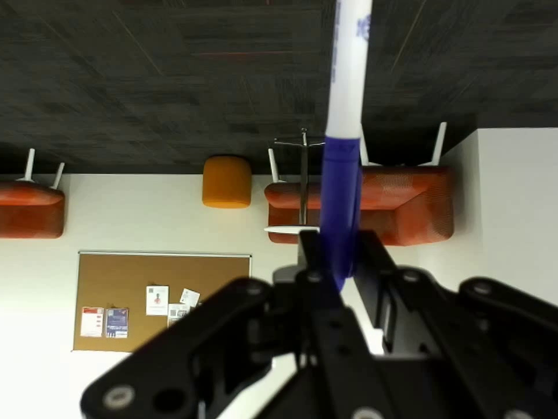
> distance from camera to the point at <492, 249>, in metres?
3.392 m from the camera.
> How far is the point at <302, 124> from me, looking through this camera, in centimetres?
I'd say 344.4 cm.
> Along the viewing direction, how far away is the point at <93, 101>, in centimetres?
I'd say 288.5 cm.
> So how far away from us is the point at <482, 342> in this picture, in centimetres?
Somewhere near 9.3 cm.
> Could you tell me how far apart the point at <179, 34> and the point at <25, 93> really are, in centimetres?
About 139.9 cm.
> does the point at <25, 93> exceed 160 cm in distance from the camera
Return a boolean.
true
